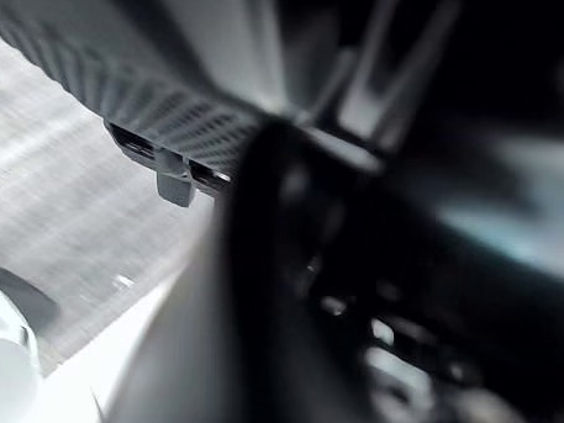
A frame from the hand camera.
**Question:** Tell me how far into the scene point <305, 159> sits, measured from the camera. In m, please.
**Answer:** 0.062m

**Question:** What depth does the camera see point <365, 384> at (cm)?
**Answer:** 6.4cm

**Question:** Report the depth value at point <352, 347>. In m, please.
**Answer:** 0.064m

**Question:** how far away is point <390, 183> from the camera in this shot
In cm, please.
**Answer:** 6.1cm

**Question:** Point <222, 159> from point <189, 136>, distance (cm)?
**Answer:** 0.7cm

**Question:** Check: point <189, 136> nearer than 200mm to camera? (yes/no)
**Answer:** yes

